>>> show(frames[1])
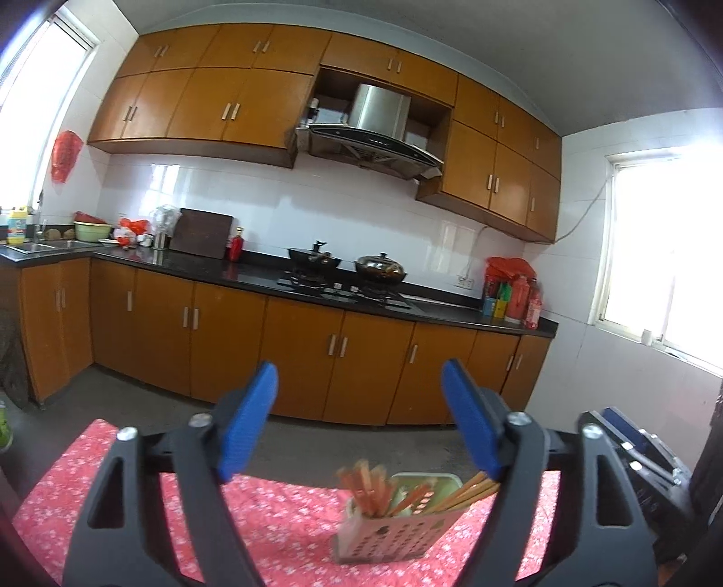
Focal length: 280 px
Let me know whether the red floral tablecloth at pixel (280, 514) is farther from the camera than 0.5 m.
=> No
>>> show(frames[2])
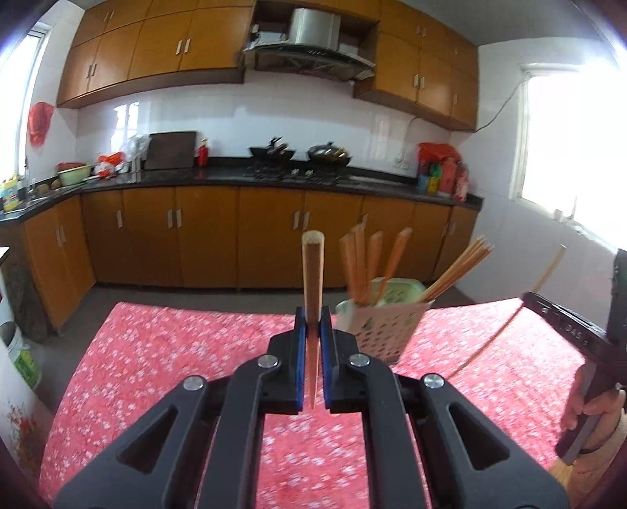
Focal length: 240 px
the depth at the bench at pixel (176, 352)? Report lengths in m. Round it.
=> 0.3 m
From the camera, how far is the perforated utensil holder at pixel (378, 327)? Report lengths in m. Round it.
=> 0.3 m
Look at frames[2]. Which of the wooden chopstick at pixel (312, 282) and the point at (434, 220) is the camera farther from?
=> The point at (434, 220)
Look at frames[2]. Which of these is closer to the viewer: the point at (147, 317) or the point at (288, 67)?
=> The point at (147, 317)
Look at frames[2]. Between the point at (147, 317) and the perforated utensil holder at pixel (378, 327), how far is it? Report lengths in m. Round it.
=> 0.4 m
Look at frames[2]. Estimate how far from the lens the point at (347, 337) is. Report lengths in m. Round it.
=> 0.1 m
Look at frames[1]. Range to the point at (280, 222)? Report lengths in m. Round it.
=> 1.8 m
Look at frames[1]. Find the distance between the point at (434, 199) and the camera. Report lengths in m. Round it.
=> 1.8 m
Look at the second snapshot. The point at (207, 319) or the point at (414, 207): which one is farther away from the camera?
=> The point at (414, 207)
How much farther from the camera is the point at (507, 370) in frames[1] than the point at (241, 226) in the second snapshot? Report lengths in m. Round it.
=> 0.3 m
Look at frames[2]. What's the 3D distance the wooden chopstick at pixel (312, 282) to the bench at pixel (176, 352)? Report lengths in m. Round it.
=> 0.4 m
